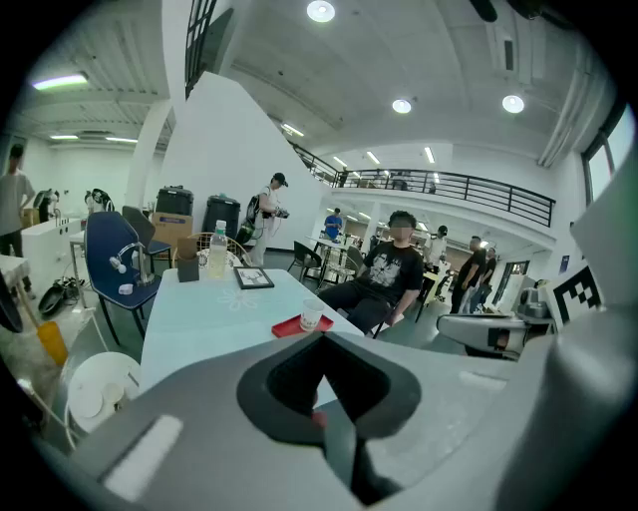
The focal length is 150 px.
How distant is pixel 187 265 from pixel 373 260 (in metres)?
1.252

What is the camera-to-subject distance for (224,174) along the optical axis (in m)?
2.408

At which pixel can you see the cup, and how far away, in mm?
(311, 318), 429 mm

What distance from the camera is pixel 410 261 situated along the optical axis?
104.6 cm

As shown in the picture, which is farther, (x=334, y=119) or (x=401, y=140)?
(x=334, y=119)

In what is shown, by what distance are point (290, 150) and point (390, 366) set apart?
13.436ft

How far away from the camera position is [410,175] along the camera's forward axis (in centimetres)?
385.2

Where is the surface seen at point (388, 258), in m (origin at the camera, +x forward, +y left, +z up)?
(1.154, -0.546, -0.014)

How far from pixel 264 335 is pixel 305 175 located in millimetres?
4010

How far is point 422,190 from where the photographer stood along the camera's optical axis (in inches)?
146.29

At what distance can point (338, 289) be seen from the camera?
1166 millimetres

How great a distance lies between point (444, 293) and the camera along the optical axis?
13.271 ft

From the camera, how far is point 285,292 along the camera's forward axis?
2.138 feet

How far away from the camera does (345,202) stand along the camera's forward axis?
202.24 inches

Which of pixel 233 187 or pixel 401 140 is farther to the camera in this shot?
pixel 401 140

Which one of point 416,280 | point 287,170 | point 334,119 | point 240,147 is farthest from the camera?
point 334,119

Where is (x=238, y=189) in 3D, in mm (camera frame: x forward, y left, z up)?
(2682, 1651, 1379)

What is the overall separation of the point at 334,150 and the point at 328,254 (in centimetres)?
449.0
